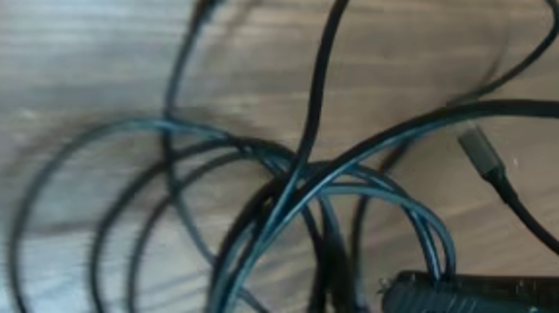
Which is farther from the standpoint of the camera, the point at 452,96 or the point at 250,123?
the point at 452,96

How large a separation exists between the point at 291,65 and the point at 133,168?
0.093m

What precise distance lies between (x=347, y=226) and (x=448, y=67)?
0.349ft

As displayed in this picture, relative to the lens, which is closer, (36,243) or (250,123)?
(36,243)

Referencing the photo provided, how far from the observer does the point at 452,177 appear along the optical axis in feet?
1.247

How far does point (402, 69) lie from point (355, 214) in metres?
0.085

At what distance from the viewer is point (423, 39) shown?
347 mm

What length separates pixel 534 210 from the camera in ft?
1.365

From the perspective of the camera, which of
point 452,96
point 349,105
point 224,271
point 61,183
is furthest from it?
point 452,96

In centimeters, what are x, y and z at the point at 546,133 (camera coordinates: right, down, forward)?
(16.8, -1.5, 40.2)

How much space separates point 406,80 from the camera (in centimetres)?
34.8

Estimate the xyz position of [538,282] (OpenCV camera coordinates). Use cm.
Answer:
(10.1, 4.9, 24.9)

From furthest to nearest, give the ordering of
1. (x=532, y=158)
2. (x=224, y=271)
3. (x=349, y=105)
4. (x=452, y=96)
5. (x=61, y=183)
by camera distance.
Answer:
(x=532, y=158), (x=452, y=96), (x=349, y=105), (x=224, y=271), (x=61, y=183)

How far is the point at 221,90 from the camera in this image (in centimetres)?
30.6

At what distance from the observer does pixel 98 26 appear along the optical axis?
0.902 feet

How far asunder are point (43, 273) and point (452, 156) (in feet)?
0.768

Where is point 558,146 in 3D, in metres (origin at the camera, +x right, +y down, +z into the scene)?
(0.178, -0.006, 0.410)

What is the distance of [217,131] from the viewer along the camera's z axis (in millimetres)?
310

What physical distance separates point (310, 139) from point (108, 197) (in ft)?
0.344

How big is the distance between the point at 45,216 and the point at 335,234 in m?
0.155

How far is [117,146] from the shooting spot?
0.292m

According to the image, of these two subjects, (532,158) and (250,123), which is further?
(532,158)

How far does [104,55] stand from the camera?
0.916 feet
